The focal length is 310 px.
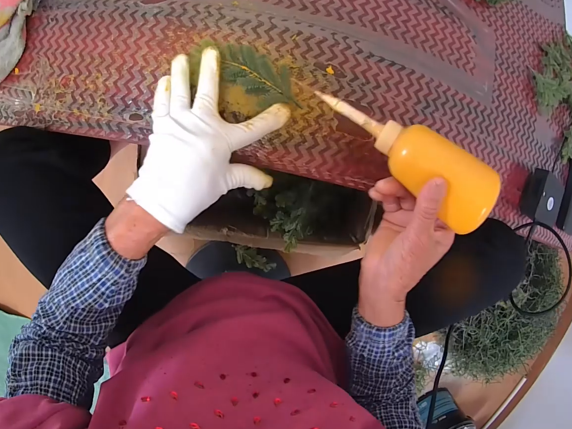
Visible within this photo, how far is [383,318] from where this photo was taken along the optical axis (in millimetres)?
282

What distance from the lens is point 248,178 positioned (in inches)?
11.82

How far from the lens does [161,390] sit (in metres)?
0.207

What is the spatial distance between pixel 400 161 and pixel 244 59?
0.187 metres

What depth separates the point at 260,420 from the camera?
214 millimetres

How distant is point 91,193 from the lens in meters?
0.334

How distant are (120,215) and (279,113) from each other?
173 millimetres

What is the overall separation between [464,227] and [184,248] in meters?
0.684

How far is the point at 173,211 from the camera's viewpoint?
9.33 inches

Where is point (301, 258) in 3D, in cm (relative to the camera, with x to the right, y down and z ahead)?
(4.3, 11.8, 82.0)

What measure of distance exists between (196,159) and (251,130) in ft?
0.205

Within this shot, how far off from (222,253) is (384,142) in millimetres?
612

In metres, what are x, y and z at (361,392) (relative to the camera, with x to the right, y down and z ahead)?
(0.101, 0.219, 0.329)

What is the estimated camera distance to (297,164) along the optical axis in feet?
1.102

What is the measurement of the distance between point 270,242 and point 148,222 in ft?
1.139

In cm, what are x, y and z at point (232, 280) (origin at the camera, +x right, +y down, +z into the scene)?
(-6.5, 8.3, 37.2)

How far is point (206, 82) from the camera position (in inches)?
10.29

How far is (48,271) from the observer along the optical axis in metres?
0.280
